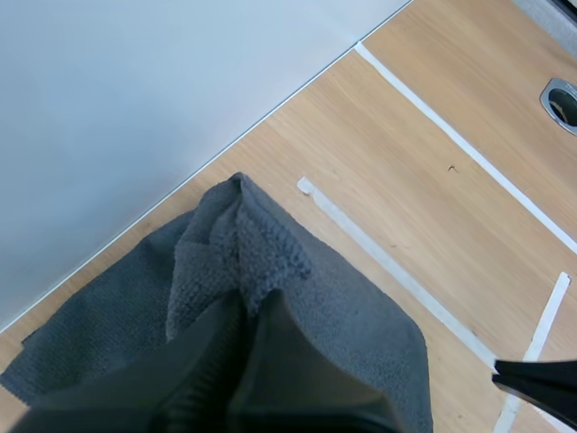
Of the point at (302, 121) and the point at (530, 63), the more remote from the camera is the point at (530, 63).
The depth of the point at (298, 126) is 31.5 cm.
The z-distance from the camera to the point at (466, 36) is 42.8 cm.
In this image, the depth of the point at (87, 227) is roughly 19.7 cm.
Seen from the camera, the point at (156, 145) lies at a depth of 18.8 cm.
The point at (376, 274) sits 29.1 cm from the camera.
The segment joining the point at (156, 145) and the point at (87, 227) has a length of 5.9 cm.
